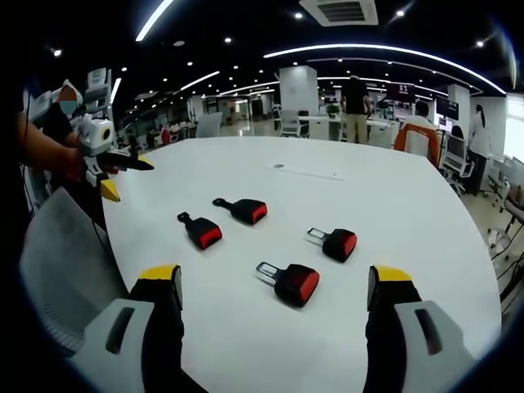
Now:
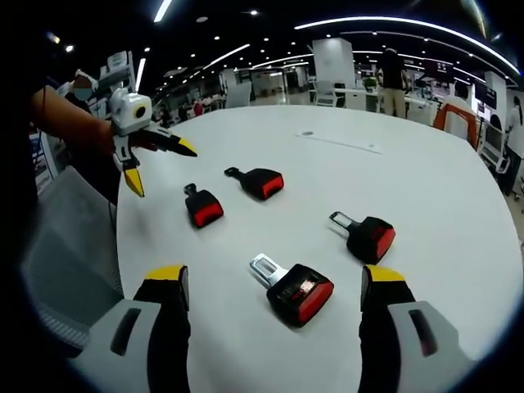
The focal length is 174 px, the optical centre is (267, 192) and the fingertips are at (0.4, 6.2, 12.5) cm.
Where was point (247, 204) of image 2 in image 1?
[239, 228]
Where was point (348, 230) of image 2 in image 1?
[322, 240]
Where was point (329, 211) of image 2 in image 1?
[306, 228]
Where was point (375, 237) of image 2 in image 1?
[342, 241]
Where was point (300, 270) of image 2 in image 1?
[294, 268]
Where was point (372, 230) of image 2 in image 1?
[339, 237]
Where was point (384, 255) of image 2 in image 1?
[351, 253]
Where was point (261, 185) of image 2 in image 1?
[251, 212]
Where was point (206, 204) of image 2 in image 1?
[207, 229]
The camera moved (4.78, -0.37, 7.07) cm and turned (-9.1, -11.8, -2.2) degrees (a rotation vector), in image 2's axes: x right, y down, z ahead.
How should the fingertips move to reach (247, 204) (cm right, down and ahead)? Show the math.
Same point in image 1: (239, 228)
Lens distortion: small
With the camera's turn undone = (239, 228) rotated by (9.1, 11.8, 2.2) degrees = (275, 199)
Parallax in x = 275 - 247 = 28 px
Pixels from centre = 275 - 267 = 8 px
Depth = (focal length * move right - pixels from centre * move ahead) / parallax = (174 * 4.78 - 8 * 7.07) / 28 = (831.72 - 56.56) / 28 = 775.16 / 28 = 27.7 cm
Right of the camera = (x - centre x) * depth / focal length = (247 - 267) * 27.7 / 174 = -3.2 cm
Down from the camera = (y - centre y) * depth / focal length = (204 - 192) * 27.7 / 174 = 1.9 cm
From the fingertips = (right, down, depth) - fingertips = (-3.2, 1.9, 27.7) - (0.4, 6.2, 12.5) = (-3.6, -4.3, 15.2) cm
Is that point where the fingertips would close? no
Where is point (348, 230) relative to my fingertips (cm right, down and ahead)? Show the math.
Same point in image 1: (322, 240)
Lens distortion: too large to triangulate
Estimated depth: about 18.8 cm
Right of the camera: about 9.7 cm
Down from the camera: about 4.5 cm
From the fingertips = (right, down, depth) - fingertips = (9.7, 4.5, 18.8) - (0.4, 6.2, 12.5) = (9.3, -1.7, 6.3) cm
Is that point where the fingertips would close? no
